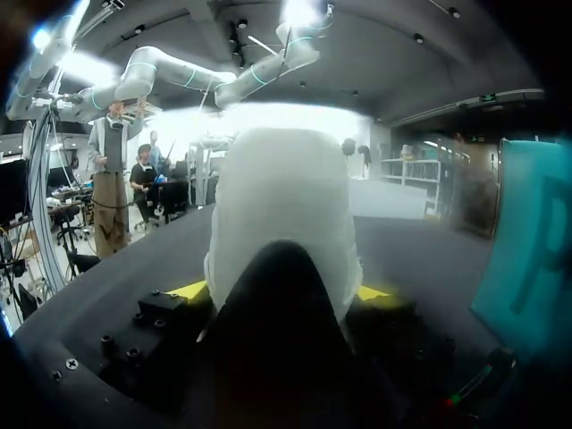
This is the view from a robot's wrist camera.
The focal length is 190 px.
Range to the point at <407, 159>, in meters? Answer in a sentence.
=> The distance from the camera to the point at <407, 159> is 3.26 m.
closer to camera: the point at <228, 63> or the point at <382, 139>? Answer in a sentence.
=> Between the point at <228, 63> and the point at <382, 139>, the one that comes first in depth is the point at <228, 63>.
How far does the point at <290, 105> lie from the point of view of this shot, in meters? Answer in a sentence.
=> From where the picture was taken, the point at <290, 105> is about 4.37 m away.
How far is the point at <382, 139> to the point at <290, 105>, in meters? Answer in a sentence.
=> The point at <382, 139> and the point at <290, 105> sit about 2.82 m from each other.
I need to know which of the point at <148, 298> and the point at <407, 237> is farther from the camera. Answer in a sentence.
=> As for the point at <148, 298> and the point at <407, 237>, the farther away is the point at <407, 237>.
